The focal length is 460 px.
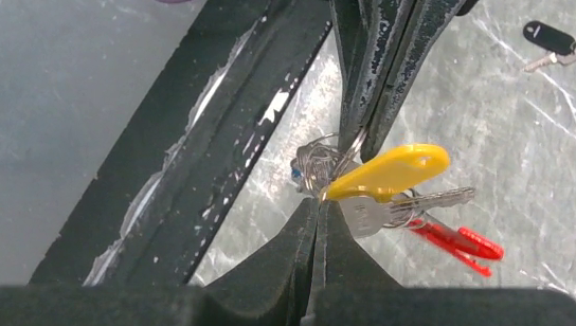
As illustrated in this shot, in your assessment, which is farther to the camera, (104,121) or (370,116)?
(104,121)

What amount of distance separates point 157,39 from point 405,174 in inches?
14.17

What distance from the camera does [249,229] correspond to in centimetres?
39.2

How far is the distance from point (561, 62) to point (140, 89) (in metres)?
0.386

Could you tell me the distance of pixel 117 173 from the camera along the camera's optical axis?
0.416 meters

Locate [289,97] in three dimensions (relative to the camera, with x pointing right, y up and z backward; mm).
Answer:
(2, 59, -418)

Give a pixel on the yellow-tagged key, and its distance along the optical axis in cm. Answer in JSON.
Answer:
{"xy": [387, 171], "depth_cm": 15.0}

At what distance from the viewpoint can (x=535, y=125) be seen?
0.380 meters

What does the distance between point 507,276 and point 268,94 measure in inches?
10.07

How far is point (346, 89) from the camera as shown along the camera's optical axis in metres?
0.160

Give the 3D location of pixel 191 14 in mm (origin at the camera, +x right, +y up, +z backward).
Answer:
(-92, 143, -451)

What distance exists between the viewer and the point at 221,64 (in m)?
0.431

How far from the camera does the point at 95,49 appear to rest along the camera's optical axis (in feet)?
1.492

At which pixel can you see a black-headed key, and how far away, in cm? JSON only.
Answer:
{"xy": [549, 40], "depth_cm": 39.7}

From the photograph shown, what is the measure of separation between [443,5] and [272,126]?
0.287 metres

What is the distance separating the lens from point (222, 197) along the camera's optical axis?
0.402 meters

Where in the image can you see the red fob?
[460, 240]

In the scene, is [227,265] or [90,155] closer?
[227,265]

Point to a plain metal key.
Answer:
[431,199]

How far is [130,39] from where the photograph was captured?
0.452 m

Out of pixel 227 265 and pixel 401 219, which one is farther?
pixel 227 265
